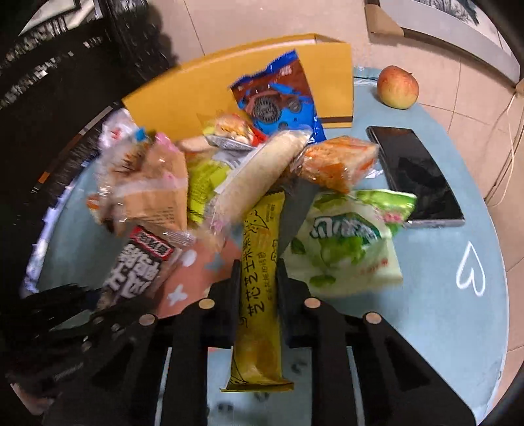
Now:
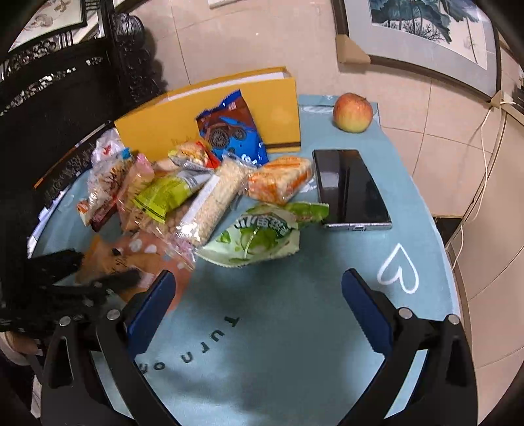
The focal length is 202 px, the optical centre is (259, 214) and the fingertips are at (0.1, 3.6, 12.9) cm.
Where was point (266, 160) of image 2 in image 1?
[323, 137]
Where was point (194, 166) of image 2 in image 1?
[237, 145]
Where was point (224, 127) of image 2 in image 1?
[275, 96]
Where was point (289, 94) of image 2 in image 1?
[345, 61]
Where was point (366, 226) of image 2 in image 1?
[445, 223]
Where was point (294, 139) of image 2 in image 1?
[346, 113]
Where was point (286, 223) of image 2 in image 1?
[377, 231]
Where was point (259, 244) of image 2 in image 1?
[344, 256]
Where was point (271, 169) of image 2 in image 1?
[333, 146]
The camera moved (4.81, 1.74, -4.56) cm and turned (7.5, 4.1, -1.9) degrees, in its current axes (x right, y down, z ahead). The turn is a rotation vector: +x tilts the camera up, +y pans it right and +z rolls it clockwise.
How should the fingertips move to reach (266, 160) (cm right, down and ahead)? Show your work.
Match in image 1: (323, 137)
Lens distortion: too large to triangulate
Estimated depth ≈ 26.3 cm
Right of the camera ≈ 0.9 cm
Down from the camera ≈ -7.2 cm
Offset = (right, down, depth) - fingertips = (0.9, -7.2, 26.3) - (0.1, 3.6, 12.9) = (0.8, -10.8, 13.4) cm
Between the fingers? no
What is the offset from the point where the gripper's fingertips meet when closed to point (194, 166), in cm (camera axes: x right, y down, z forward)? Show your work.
Match in image 1: (237, 145)
Lens distortion: too large to triangulate
Estimated depth ≈ 23.3 cm
Right of the camera ≈ -8.0 cm
Down from the camera ≈ -5.9 cm
Offset = (right, down, depth) - fingertips = (-8.0, -5.9, 23.3) - (0.1, 3.6, 12.9) = (-8.1, -9.5, 10.4) cm
Between the fingers? no
